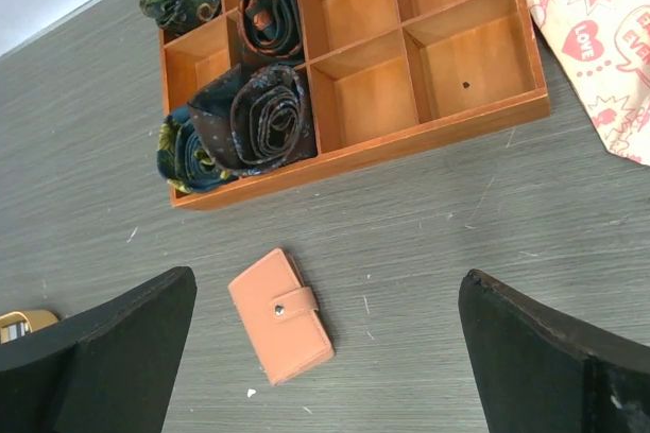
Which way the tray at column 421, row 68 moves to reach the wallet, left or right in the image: left.
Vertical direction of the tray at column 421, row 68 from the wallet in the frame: up
